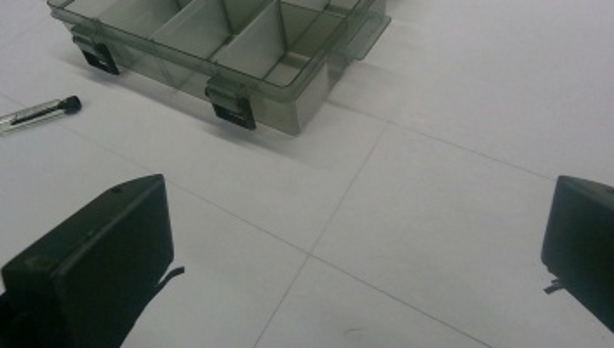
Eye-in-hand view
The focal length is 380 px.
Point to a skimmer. I can't find the skimmer in this picture.
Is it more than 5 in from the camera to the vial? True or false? True.
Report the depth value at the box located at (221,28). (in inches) It's roughly 10 in from the lens.
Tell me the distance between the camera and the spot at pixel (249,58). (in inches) About 9 in.
